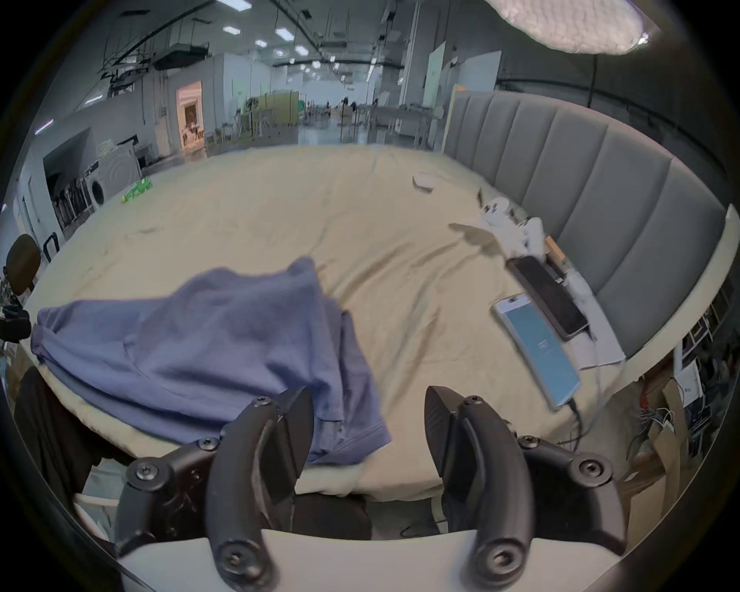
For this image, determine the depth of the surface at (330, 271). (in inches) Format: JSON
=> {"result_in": 10.2}
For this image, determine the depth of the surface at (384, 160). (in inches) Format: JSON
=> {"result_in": 25.7}
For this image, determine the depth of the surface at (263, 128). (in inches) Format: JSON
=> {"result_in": 154.4}
